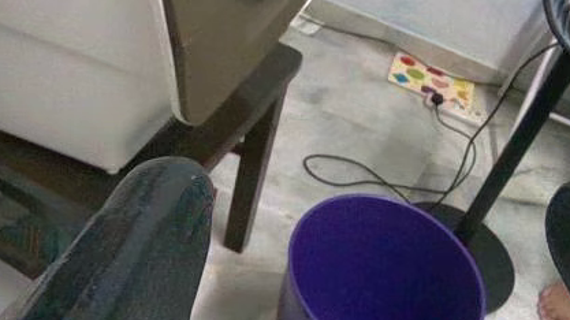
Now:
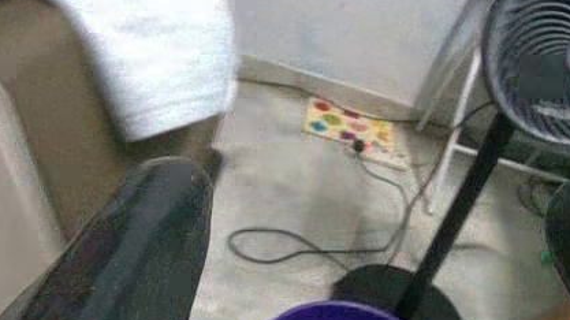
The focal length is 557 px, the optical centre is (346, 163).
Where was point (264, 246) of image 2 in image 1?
[334, 171]
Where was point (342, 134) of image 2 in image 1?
[423, 88]
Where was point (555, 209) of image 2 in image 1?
on the gripper
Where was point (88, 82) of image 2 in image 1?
out of view
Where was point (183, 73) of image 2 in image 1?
out of view
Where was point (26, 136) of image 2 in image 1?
out of view
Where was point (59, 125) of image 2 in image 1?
out of view
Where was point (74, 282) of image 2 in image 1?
on the gripper
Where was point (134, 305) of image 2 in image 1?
on the gripper
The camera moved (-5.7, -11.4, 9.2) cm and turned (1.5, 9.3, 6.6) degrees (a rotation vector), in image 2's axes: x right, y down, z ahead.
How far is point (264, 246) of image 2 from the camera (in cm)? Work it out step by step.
In image 1: (334, 171)
Lens distortion: small
Without the rotation = (334, 171) rotated by (-1.5, -9.3, -6.6) degrees = (244, 192)
Parallax in y = 192 - 246 = -54 px
Pixels from centre = 192 - 163 = 29 px
Depth = (focal length * move down - pixels from centre * move ahead) / parallax = (557 * (-11.4) - 29 * 9.2) / (-54) = (-6349.8 - 266.8) / (-54) = -6616.6 / (-54) = 122.5 cm
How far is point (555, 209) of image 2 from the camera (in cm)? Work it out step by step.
In image 1: it moves with the camera, so can't triangulate
Depth by eye: about 10.0 cm
